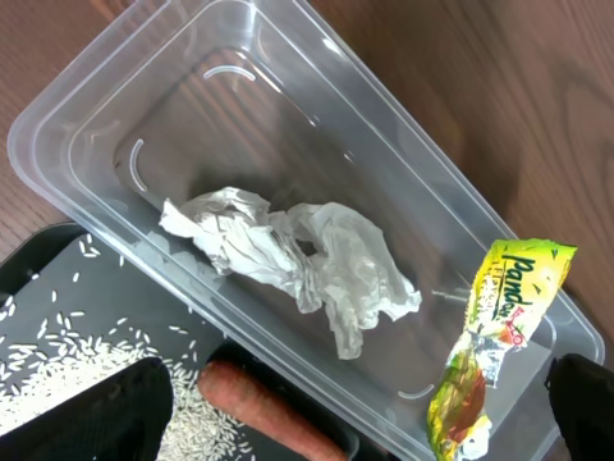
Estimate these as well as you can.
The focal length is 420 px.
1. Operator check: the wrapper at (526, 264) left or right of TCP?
Right.
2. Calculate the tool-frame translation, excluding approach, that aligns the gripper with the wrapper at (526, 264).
0.094 metres to the right; 0.046 metres down.
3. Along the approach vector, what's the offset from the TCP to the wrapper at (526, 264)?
0.129 metres.
